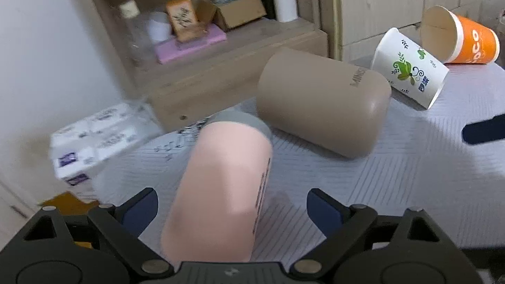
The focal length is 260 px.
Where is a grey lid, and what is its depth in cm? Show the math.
Pixel: (225, 116)
Opposite edges: (212, 116), (270, 128)
Size in pixels = √((270 − 212)² + (128 − 116)²) = 59 px
Real size ≈ 4.5 cm
Distance from the camera = focal length × real size ÷ size in pixels = 260 × 4.5 ÷ 59 = 19.8 cm
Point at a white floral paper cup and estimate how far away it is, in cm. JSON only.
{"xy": [411, 70], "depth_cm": 21.0}
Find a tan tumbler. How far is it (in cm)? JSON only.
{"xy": [331, 103], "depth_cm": 17.9}
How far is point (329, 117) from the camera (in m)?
0.18
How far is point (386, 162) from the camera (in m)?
0.20
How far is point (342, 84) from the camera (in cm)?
17.6
